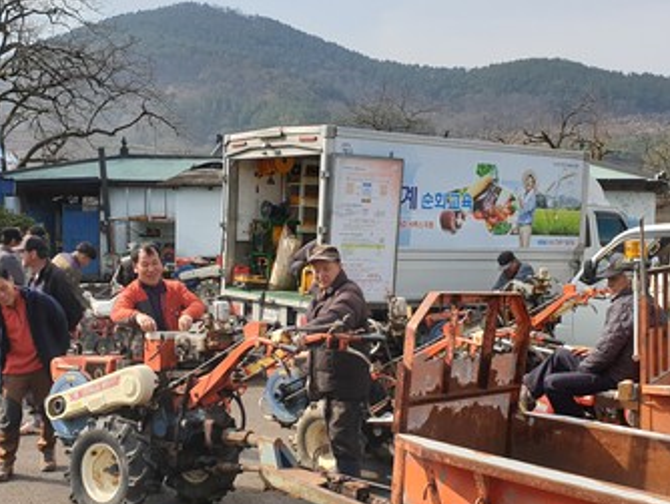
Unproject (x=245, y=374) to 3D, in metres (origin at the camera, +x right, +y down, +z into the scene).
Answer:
(-0.59, 0.81, 5.65)

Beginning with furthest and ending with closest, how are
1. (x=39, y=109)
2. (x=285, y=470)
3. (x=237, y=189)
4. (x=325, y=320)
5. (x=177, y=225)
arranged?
(x=39, y=109) → (x=177, y=225) → (x=237, y=189) → (x=325, y=320) → (x=285, y=470)

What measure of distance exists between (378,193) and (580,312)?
3.39 metres

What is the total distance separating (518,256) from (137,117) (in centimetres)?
2130

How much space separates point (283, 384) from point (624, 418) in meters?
2.82

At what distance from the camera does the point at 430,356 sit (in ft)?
16.1

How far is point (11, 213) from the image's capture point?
55.4 ft

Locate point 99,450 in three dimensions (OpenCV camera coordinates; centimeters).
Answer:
(-157, 132, 560)

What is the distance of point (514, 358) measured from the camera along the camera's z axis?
524cm

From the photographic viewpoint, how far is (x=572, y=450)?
512cm

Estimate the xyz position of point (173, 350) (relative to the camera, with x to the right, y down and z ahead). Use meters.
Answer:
(-1.08, 0.66, 5.70)

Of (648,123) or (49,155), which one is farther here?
(648,123)

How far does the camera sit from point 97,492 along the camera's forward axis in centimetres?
557

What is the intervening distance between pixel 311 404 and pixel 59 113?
83.6 feet

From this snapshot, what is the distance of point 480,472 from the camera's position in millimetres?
3838

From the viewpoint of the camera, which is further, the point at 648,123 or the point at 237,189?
the point at 648,123

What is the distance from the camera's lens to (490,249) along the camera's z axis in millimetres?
12792

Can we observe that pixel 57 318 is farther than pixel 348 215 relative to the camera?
No

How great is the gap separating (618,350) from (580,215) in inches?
320

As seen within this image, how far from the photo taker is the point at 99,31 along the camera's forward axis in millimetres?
31355

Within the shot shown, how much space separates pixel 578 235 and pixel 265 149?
5782mm

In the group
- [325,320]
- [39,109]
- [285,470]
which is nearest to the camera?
[285,470]

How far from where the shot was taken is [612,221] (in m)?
15.0
